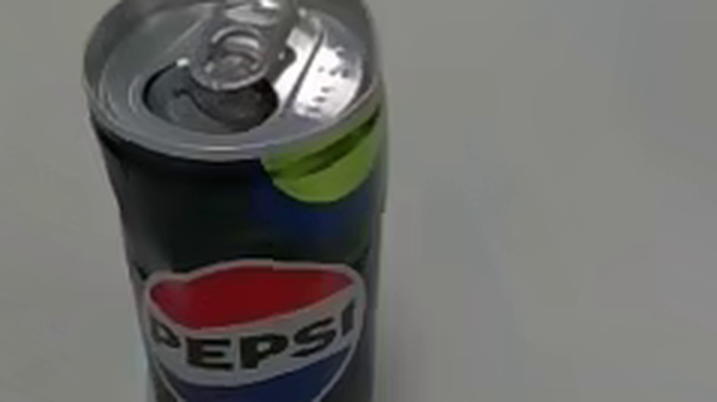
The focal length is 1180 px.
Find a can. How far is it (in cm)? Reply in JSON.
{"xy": [241, 151], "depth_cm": 18.6}
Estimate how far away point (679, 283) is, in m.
0.293
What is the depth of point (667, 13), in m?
0.366
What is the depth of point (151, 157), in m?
0.189
